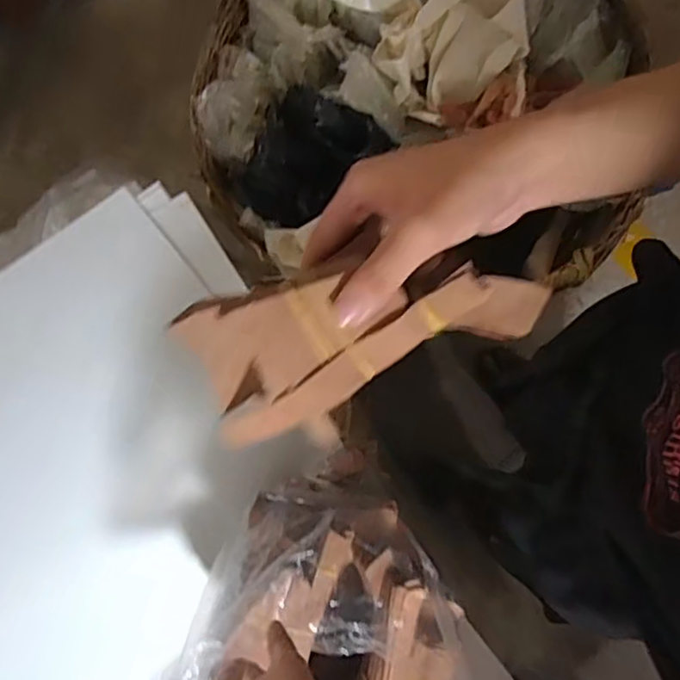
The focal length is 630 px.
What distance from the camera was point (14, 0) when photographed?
1.568 meters

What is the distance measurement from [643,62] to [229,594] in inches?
38.28

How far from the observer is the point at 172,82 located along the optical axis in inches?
67.63

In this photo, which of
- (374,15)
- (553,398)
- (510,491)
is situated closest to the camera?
(553,398)

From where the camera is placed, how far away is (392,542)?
0.613 metres

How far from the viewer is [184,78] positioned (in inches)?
67.06

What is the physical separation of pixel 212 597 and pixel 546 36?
0.929 metres

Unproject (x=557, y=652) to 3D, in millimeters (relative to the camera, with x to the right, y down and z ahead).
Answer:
(285, 409, 830)

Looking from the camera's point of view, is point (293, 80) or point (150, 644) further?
point (293, 80)

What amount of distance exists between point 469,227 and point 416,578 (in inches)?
14.91

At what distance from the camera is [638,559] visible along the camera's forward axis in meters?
0.345

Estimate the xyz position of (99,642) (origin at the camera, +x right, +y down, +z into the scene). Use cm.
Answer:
(-33.4, 42.1, 87.9)

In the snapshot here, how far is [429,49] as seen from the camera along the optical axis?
0.877 metres

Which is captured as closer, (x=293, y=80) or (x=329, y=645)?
(x=329, y=645)

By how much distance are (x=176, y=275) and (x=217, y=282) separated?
58 millimetres

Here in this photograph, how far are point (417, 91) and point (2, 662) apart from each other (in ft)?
3.212

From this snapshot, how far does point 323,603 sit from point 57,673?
0.504 metres

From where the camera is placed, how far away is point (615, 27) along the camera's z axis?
3.187ft

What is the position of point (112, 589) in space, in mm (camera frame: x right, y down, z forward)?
(-320, 351, 890)

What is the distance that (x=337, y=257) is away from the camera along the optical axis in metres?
0.362

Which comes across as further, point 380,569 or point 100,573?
point 100,573

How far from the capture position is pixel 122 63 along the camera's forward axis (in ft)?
5.576

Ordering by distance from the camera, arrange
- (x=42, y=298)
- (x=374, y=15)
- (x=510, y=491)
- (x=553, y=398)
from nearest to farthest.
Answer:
(x=553, y=398)
(x=510, y=491)
(x=42, y=298)
(x=374, y=15)
